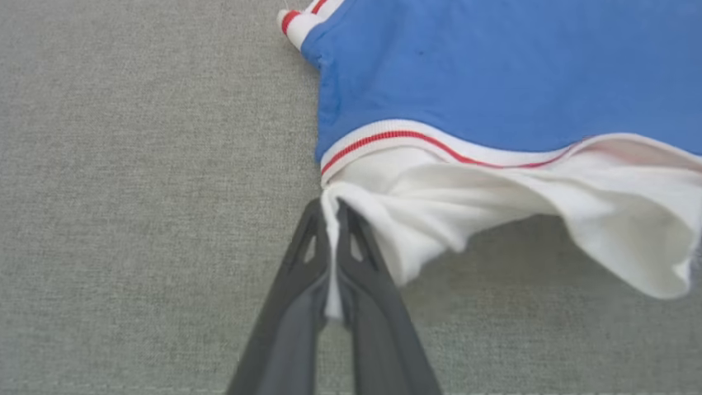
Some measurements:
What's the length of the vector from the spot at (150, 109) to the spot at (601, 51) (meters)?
0.246 meters
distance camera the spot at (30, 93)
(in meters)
0.218 meters
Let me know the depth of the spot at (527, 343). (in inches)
6.4 inches
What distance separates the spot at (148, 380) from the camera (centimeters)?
14.8 centimeters
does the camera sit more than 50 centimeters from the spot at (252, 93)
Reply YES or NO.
NO
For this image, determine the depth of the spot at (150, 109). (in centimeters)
20.9 centimeters
